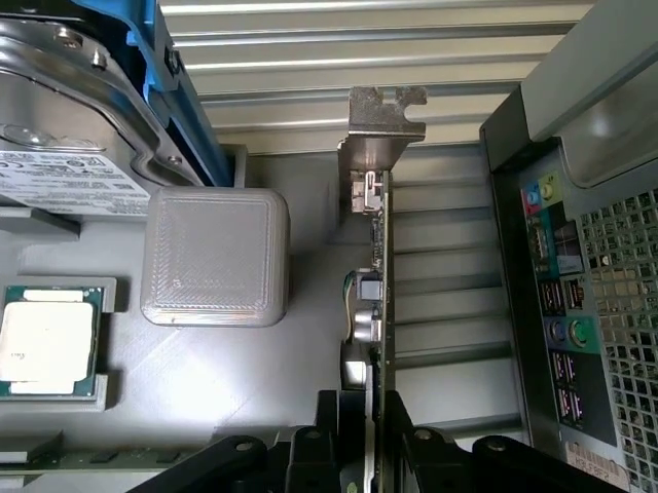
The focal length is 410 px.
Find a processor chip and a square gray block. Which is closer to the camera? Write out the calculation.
Processor chip: at (46, 344), depth ≈ 18.7 cm
Square gray block: at (213, 257), depth ≈ 7.6 cm
Comparison: 7.6 < 18.7
Closer to the camera: square gray block
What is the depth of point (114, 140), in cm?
11.0
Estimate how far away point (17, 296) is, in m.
0.192
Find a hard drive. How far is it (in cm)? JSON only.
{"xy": [62, 135], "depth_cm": 10.8}
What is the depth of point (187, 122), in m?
0.120
